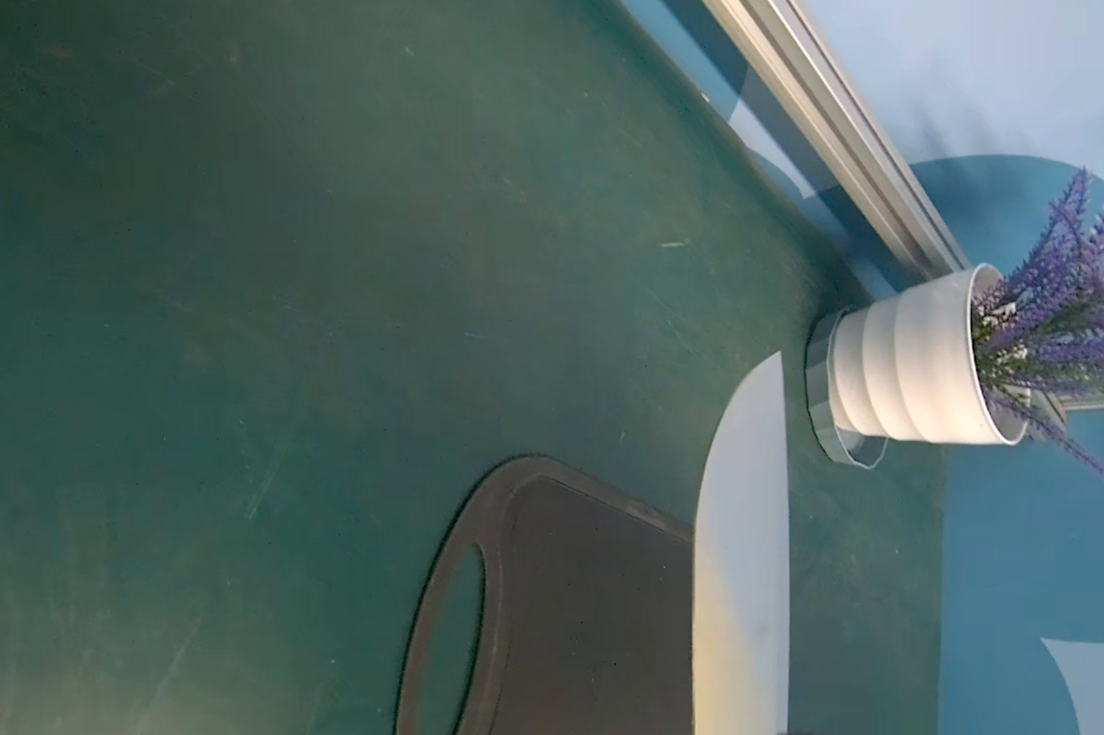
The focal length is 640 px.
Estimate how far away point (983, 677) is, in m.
0.638
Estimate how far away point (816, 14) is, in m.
0.406
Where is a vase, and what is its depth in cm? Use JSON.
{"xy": [904, 371], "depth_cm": 46.5}
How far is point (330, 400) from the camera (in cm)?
26.6
